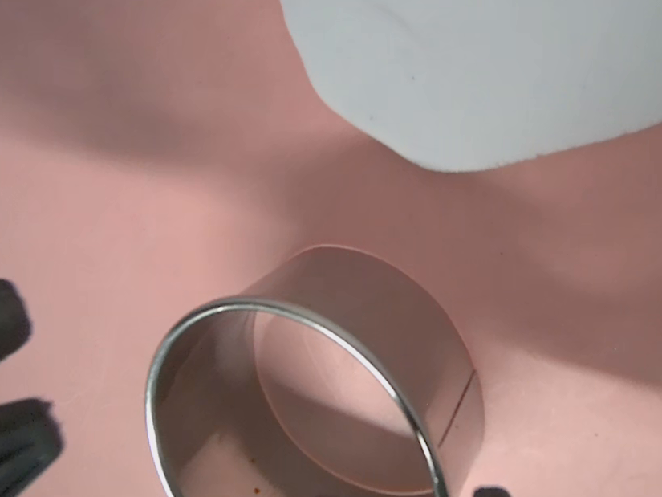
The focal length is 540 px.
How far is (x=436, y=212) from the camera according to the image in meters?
0.119

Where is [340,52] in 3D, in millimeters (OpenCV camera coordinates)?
(3, -41, 117)

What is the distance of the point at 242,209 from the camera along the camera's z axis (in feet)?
0.462

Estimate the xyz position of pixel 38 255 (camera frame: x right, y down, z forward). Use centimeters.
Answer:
(-9.6, 0.1, 18.5)

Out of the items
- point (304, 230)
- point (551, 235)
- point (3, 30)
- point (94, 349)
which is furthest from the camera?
point (94, 349)

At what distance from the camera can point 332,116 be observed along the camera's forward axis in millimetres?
122

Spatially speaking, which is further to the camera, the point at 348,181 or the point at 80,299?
the point at 80,299

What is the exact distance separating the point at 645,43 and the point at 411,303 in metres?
0.067

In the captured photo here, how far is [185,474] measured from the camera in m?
0.141

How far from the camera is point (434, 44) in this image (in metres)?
0.108

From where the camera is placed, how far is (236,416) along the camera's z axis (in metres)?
0.150

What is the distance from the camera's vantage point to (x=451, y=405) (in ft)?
0.390

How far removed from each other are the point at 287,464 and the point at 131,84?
0.105m

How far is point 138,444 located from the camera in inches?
7.58

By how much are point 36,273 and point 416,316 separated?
137mm

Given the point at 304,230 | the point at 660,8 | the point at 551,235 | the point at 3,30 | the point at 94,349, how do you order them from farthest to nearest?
1. the point at 94,349
2. the point at 3,30
3. the point at 304,230
4. the point at 551,235
5. the point at 660,8

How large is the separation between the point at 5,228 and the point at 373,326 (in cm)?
14.3

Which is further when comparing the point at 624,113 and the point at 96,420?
the point at 96,420

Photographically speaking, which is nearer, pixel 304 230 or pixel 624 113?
pixel 624 113

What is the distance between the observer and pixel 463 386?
0.124 meters

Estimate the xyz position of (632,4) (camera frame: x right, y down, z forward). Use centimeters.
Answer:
(5.5, -4.1, 9.1)

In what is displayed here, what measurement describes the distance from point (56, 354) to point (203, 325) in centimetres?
9.8

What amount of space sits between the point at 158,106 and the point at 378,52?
0.064 m
